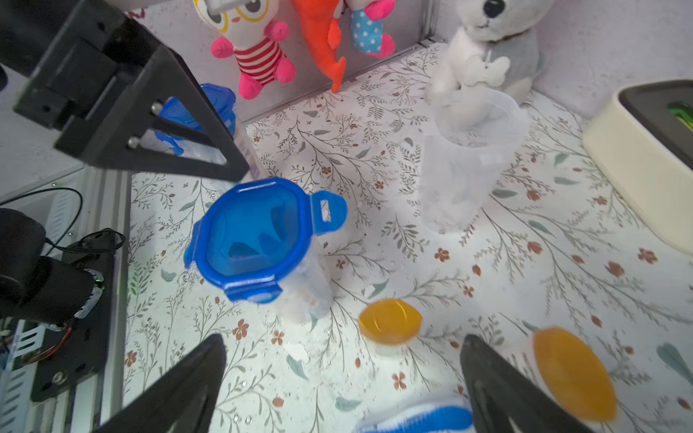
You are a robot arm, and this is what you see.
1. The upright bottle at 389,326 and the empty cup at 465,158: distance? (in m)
~0.138 metres
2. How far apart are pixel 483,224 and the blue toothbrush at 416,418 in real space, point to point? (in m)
~0.215 metres
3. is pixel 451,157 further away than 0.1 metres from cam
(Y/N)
Y
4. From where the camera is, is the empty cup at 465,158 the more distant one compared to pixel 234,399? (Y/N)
N
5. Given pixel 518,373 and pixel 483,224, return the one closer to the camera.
Pixel 518,373
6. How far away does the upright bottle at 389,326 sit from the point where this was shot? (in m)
~0.152 metres
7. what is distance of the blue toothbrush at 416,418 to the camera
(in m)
~0.207 metres
